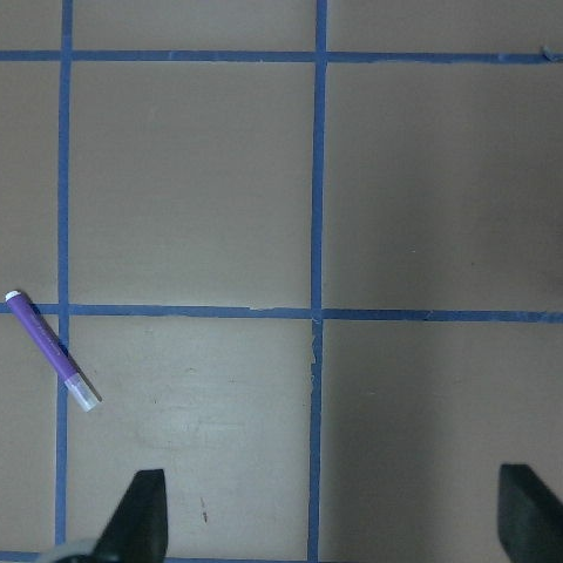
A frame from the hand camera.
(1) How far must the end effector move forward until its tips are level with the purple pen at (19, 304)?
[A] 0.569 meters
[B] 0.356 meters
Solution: B
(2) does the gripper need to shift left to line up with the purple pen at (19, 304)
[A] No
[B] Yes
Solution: B
